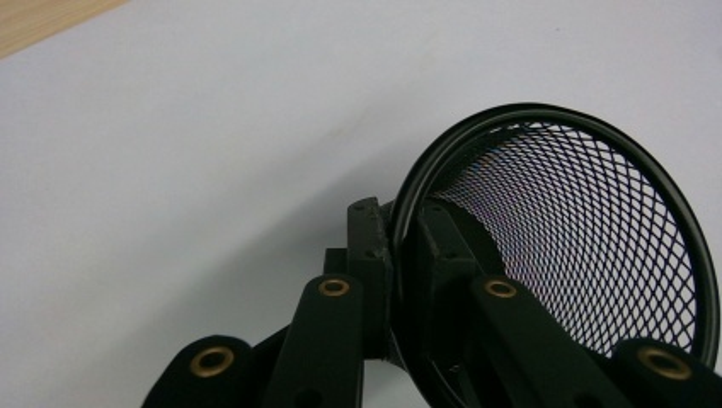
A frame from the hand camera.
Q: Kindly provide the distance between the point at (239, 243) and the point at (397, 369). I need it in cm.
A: 10.3
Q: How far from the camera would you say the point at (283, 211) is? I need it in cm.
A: 20.3
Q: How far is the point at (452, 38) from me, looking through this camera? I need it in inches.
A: 9.7
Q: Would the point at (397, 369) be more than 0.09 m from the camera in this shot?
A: Yep
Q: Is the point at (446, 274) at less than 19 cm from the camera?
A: Yep
